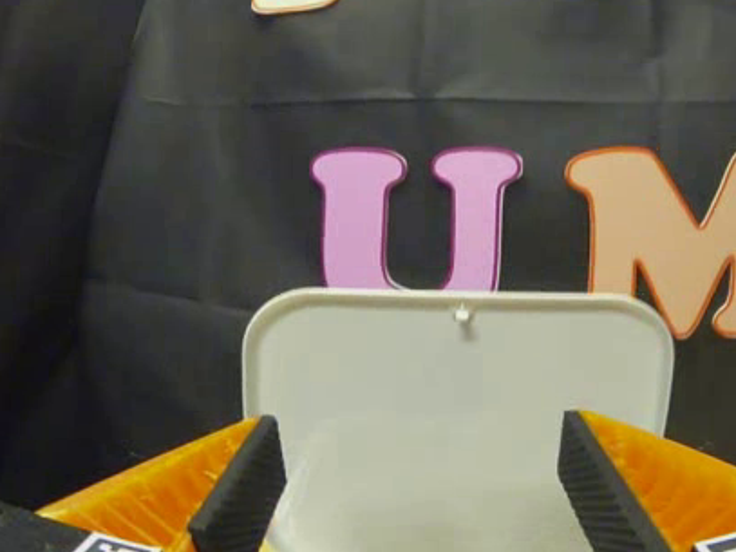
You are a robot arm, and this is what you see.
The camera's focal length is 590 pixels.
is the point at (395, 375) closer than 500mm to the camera yes
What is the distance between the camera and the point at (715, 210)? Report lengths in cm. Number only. 62.3
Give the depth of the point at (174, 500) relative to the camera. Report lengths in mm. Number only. 112
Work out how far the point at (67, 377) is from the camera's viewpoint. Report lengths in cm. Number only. 88.7
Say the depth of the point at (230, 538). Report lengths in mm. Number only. 112
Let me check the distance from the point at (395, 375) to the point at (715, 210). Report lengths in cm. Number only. 59.5
